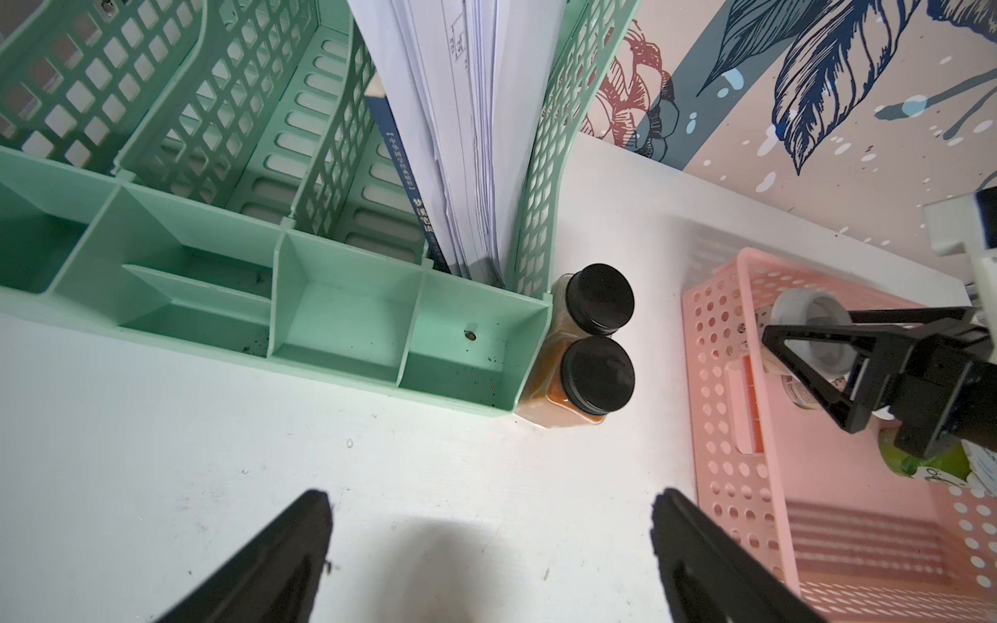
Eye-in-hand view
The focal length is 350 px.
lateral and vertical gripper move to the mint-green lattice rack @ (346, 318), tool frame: Left: 10.4 cm, down: 3.3 cm
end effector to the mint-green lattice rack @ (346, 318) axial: 15.6 cm
